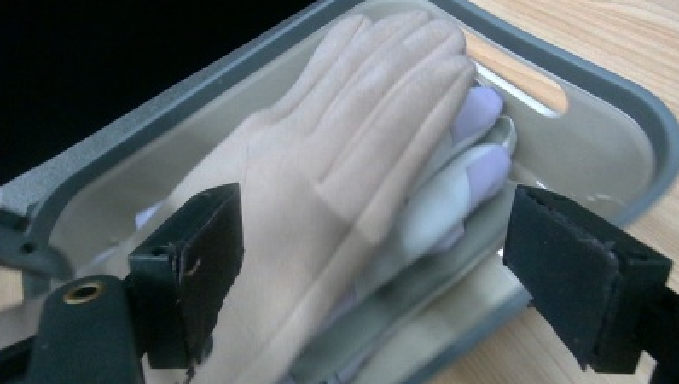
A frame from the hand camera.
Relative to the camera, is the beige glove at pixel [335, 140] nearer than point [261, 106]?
yes
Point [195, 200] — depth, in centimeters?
About 8.5 centimeters.
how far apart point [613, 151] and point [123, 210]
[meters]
My estimate is 0.271 meters.
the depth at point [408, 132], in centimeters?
Roughly 14.1 centimeters from the viewpoint.
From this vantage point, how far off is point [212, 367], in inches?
Around 5.2 inches.
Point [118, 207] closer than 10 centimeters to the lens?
no
